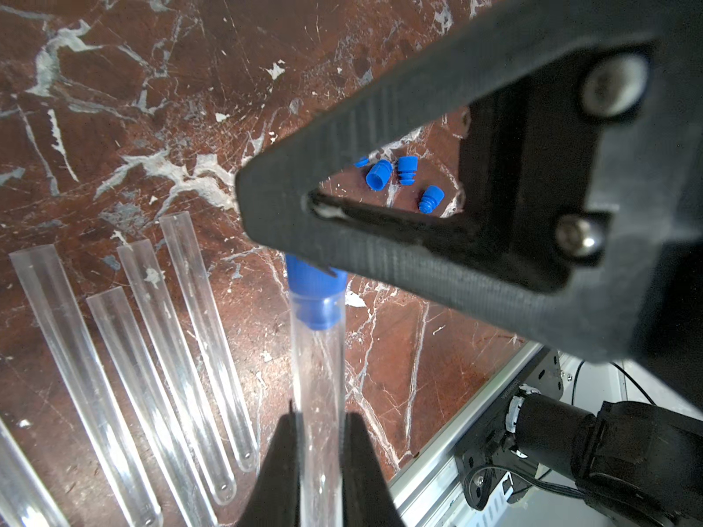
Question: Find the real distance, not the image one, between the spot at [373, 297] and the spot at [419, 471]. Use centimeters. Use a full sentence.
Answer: The segment joining the spot at [373, 297] and the spot at [419, 471] has a length of 16.0 centimeters.

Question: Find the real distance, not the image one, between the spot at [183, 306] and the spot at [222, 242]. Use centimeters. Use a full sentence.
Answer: The segment joining the spot at [183, 306] and the spot at [222, 242] has a length of 4.1 centimeters.

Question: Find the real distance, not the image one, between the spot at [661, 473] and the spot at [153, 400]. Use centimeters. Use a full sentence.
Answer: The segment joining the spot at [661, 473] and the spot at [153, 400] has a length of 35.2 centimeters.

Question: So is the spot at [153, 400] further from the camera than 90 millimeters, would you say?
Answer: Yes

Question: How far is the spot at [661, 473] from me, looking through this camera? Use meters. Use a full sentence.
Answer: The distance between the lens and the spot at [661, 473] is 0.240 meters.

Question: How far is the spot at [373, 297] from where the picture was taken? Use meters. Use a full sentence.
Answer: The distance from the camera to the spot at [373, 297] is 0.242 meters.

